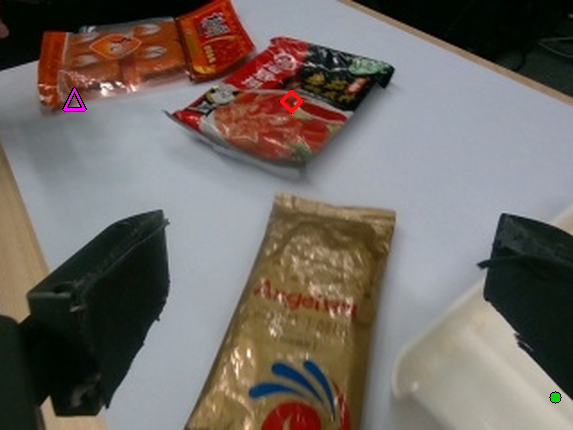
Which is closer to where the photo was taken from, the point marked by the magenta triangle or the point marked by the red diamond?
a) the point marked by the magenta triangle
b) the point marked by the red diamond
b)

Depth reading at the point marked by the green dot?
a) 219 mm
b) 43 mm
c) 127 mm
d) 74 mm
a)

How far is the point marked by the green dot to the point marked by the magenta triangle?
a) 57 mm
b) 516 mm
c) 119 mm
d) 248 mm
b)

